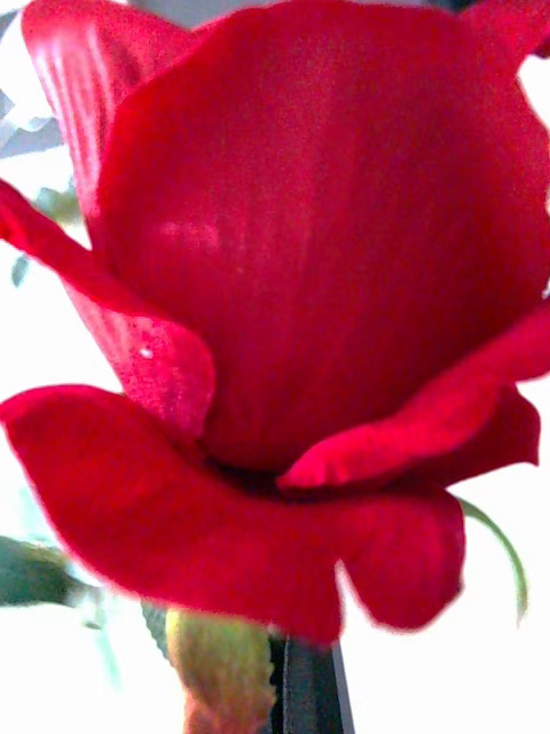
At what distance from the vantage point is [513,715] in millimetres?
209

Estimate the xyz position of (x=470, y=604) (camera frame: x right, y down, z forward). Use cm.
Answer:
(10.1, 11.9, 22.5)

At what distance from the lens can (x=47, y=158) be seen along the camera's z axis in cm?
40.8

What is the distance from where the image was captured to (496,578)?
0.225 metres

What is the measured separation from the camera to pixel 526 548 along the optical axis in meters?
0.224

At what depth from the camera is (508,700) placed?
0.211 m

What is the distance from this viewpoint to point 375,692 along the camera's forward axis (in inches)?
8.89

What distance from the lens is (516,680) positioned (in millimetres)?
211

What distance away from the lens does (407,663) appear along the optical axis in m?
0.225

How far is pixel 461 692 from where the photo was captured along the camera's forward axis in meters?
0.216

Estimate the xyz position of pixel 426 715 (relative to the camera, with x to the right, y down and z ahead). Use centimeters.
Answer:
(7.7, 16.9, 21.8)
